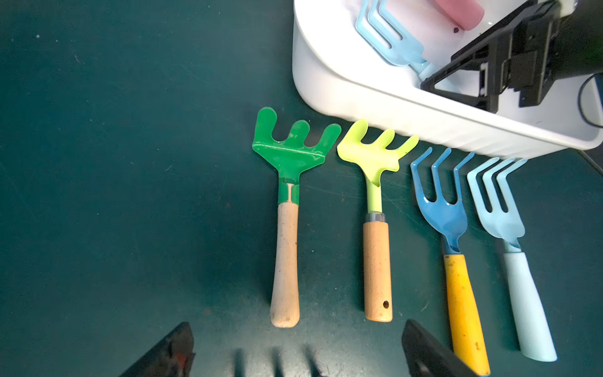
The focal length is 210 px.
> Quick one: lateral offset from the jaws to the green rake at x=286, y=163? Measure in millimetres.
left: 11 mm
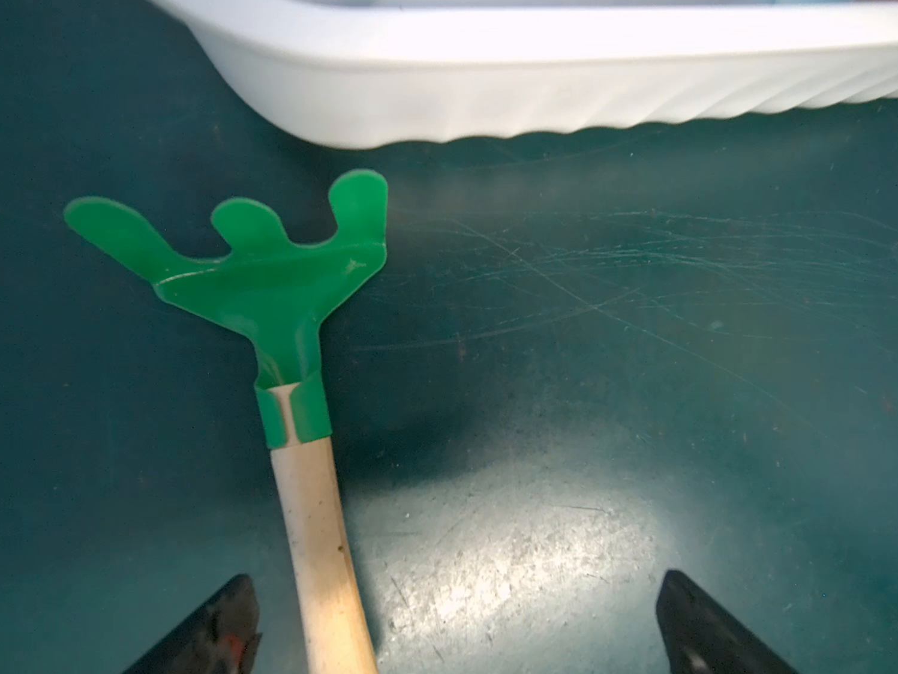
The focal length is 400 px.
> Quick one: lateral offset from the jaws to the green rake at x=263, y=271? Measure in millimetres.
left: 62 mm
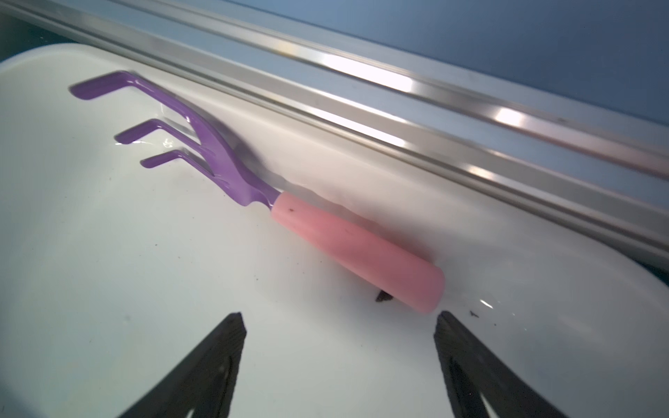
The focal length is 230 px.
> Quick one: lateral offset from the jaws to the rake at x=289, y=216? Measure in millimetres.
left: 27 mm
